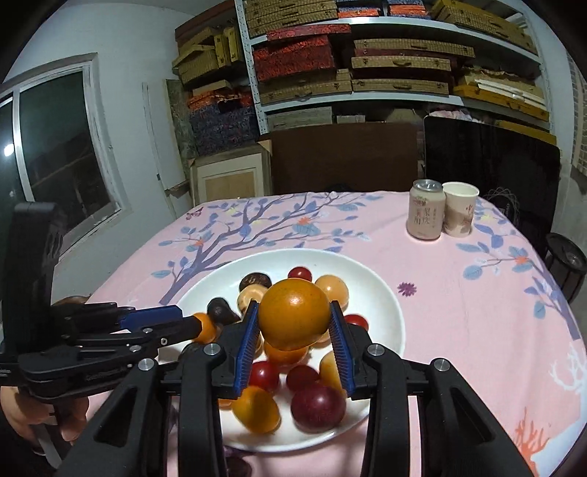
From where the camera stands, is the plate or the orange closer?
Answer:
orange
Give your best guess for how wide the orange is. (in m)
Answer:
0.037
